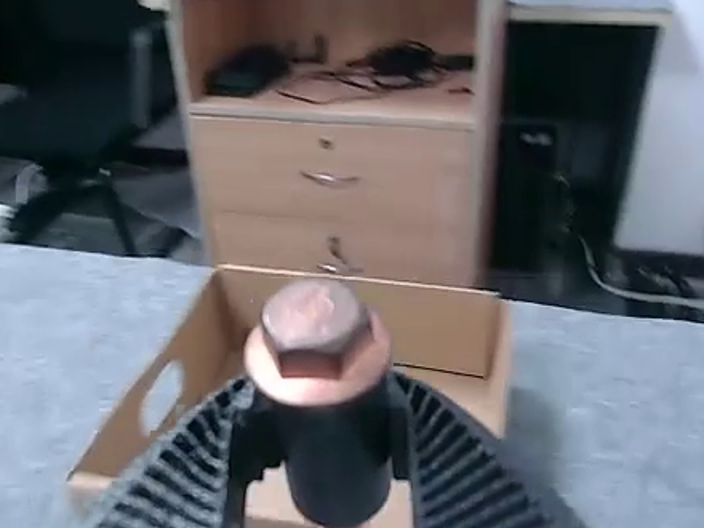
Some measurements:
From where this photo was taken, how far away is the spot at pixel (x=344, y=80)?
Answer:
about 1.31 metres
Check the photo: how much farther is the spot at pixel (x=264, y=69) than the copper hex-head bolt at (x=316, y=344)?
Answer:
about 1.18 metres
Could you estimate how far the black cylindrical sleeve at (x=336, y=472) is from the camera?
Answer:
about 0.12 metres
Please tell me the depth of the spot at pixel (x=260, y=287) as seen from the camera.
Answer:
about 0.47 metres
